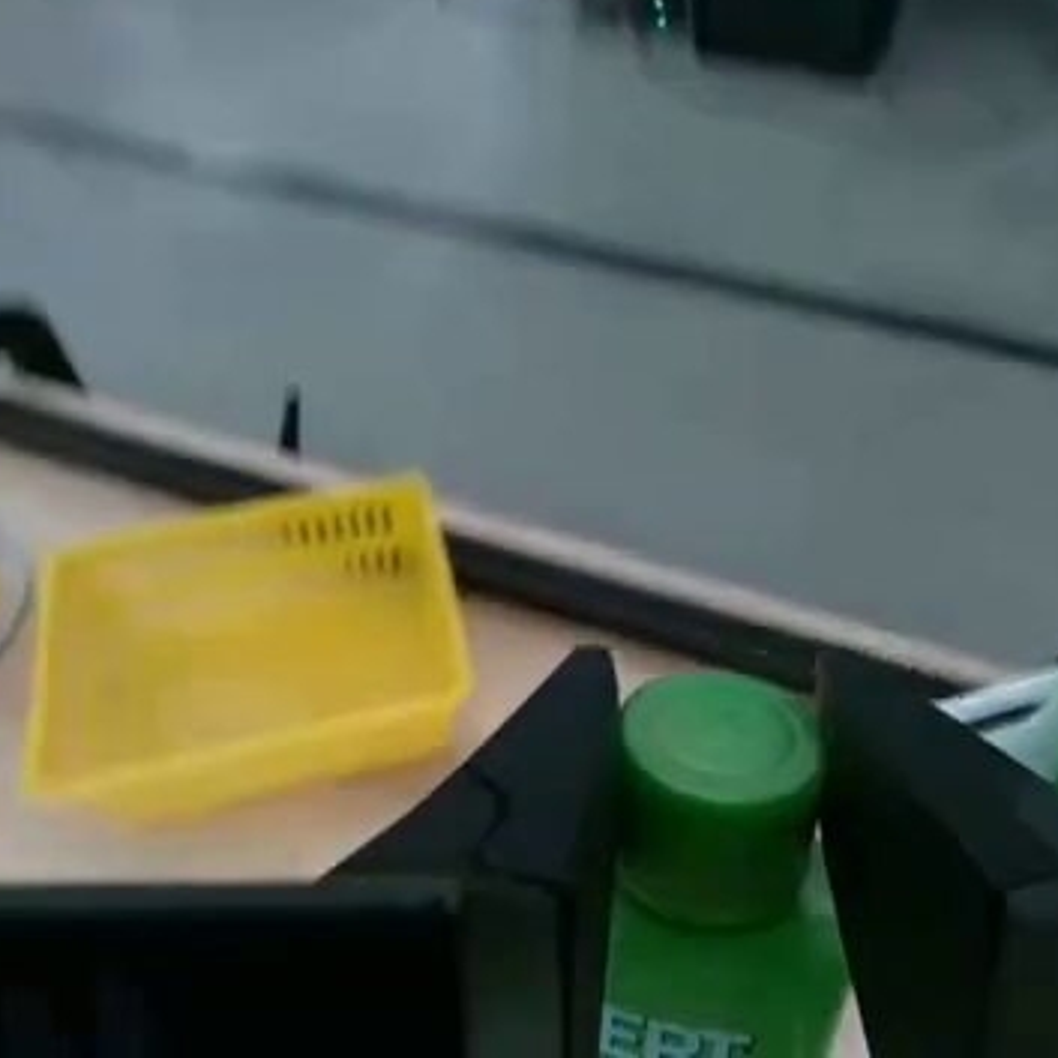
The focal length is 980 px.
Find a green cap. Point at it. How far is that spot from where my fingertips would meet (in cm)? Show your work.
Where the fingertips would meet: at (720, 689), depth ≈ 10.9 cm
Green cap: at (720, 732), depth ≈ 9.2 cm
Forward = object depth - fingertip depth = 9.2 - 10.9 = -1.7 cm
Right of the fingertips ≈ -0.2 cm
Down from the fingertips ≈ 0.1 cm
Total distance = √(forward² + right² + down²) = √((-1.7)² + (-0.2)² + 0.1²) = 1.7 cm
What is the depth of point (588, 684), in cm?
9.4
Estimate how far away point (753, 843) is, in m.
0.088
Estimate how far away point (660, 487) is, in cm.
161.3
